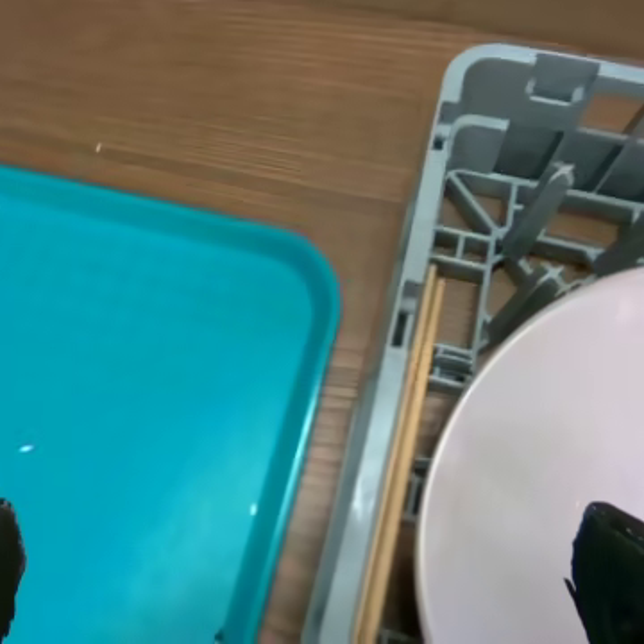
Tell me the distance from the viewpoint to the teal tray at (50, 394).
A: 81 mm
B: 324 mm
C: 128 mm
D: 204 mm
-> B
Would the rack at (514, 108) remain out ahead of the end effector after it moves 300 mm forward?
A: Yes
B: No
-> B
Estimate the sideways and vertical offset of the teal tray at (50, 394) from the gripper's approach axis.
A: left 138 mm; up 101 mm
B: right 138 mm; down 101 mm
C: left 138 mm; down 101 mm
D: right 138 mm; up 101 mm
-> C
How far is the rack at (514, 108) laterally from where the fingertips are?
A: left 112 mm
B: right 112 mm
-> B
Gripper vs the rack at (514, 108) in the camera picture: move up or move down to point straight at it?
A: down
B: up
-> B
